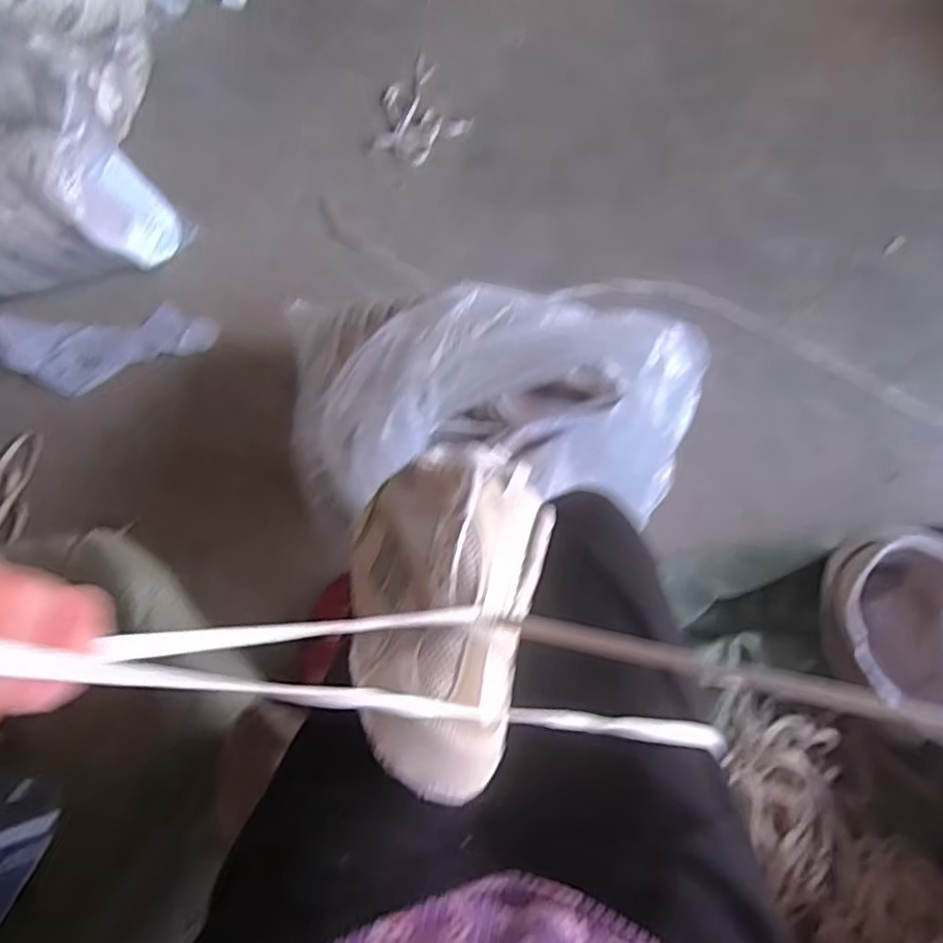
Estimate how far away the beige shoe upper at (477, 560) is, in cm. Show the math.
Endpoints: (479, 444), (401, 785)
Real size ~ 21.7 cm
Size in the image = sqrt((479 - 401)**2 + (785 - 444)**2) = 350 px
Focal length ~ 660 px
Depth = focal length * real size / size in the image = 660 * 21.7 / 350 = 40.9 cm
